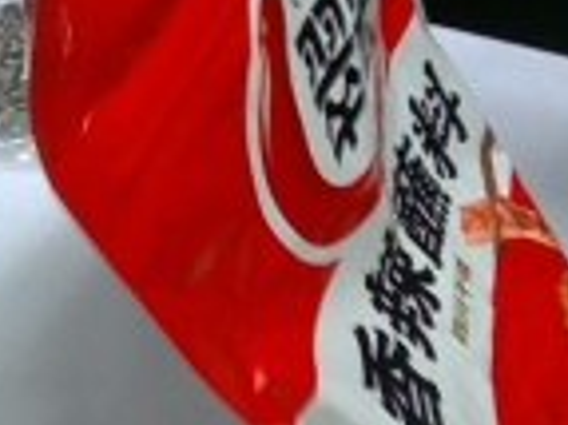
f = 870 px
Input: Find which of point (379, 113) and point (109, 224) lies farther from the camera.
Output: point (379, 113)
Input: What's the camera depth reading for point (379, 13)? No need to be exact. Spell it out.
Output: nineteen centimetres
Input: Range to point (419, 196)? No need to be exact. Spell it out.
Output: twenty centimetres
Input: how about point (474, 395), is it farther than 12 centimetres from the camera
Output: yes
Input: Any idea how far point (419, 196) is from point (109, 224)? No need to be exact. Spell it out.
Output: ten centimetres
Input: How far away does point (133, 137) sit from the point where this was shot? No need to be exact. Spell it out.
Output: eleven centimetres
